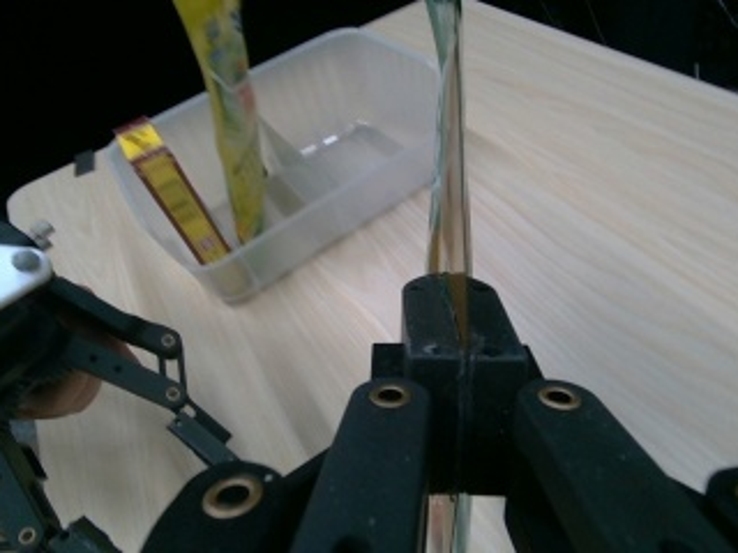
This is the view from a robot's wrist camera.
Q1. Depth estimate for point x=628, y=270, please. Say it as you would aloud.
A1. thirty-two centimetres

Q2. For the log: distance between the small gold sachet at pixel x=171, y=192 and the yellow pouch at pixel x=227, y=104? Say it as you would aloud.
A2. six centimetres

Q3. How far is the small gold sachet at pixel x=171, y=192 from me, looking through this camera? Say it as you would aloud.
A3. thirty-one centimetres

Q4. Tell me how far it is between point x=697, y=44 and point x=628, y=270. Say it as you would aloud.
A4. one hundred thirty-two centimetres

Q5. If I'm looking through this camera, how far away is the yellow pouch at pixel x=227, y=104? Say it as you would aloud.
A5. thirty centimetres

